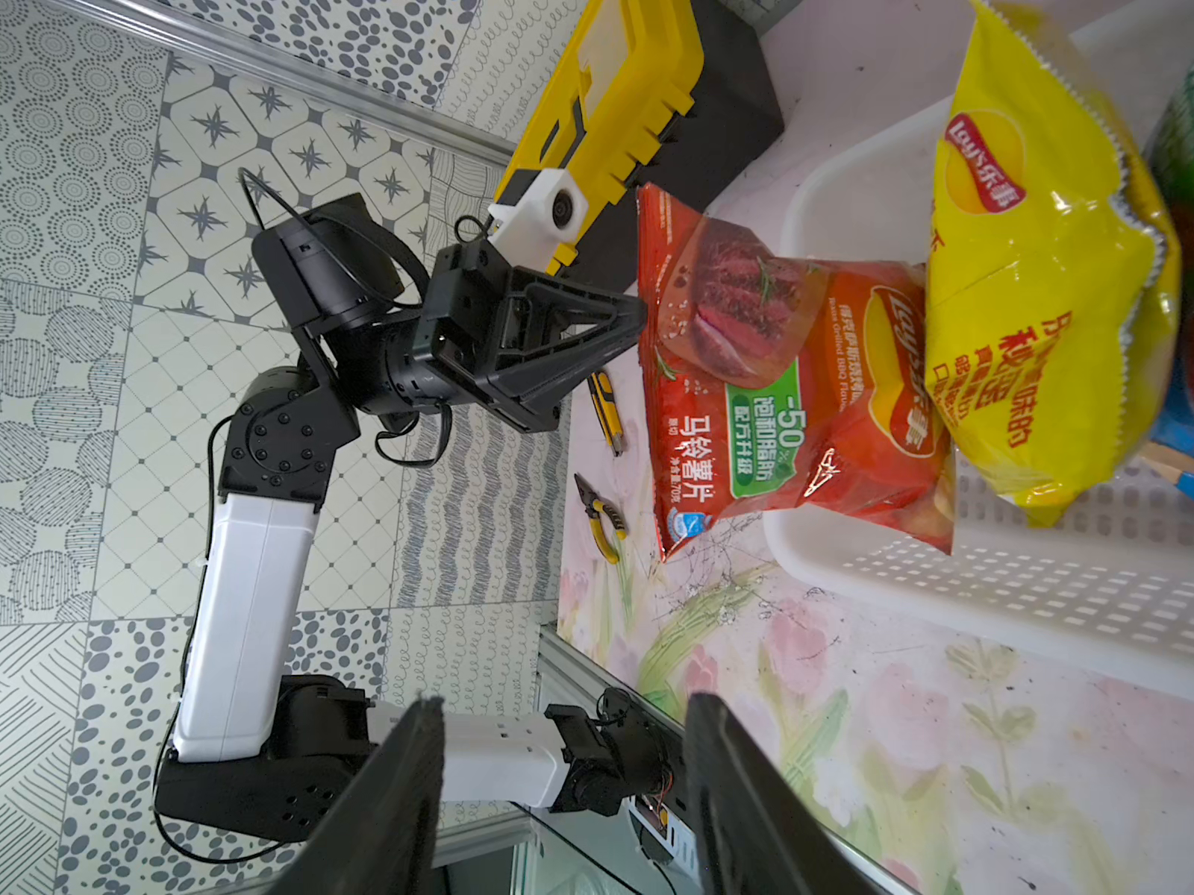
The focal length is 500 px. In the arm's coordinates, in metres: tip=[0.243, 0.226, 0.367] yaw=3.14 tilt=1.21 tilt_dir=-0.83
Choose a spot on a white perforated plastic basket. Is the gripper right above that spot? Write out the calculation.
White perforated plastic basket: at (1115, 591)
Going straight down, the gripper lands at: (1083, 659)
Gap right in the picture ~ 0.000 m
Gap up in the picture ~ 0.026 m
Picture right, in the arm's axes = (cos(yaw), sin(yaw)) = (cos(3.14), sin(3.14)) = (-1.000, 0.002)
Picture up, in the arm's axes = (-sin(yaw), cos(yaw)) = (-0.002, -1.000)
Move = gap right * picture right + gap up * picture up = 0.000 * (-1.000, 0.002) + 0.026 * (-0.002, -1.000) = (0.000, -0.026) m
New position = tip + move = (0.243, 0.226) + (0.000, -0.026) = (0.243, 0.200) m
Distance to move = sqrt(0.000**2 + (-0.026)**2) = 0.026 m
Lined up (within 0.02 m)? 0.026 >= 0.02, so no
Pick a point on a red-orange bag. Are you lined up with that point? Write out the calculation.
Red-orange bag: at (831, 436)
Going straight down, the gripper lands at: (1083, 659)
Gap right in the picture ~ -0.048 m
Gap up in the picture ~ 0.093 m
Picture right, in the arm's axes = (cos(yaw), sin(yaw)) = (cos(3.14), sin(3.14)) = (-1.000, 0.002)
Picture up, in the arm's axes = (-sin(yaw), cos(yaw)) = (-0.002, -1.000)
Move = gap right * picture right + gap up * picture up = -0.048 * (-1.000, 0.002) + 0.093 * (-0.002, -1.000) = (0.048, -0.093) m
New position = tip + move = (0.243, 0.226) + (0.048, -0.093) = (0.291, 0.133) m
Distance to move = sqrt(0.048**2 + (-0.093)**2) = 0.105 m
Lined up (within 0.02 m)? 0.105 >= 0.02, so no
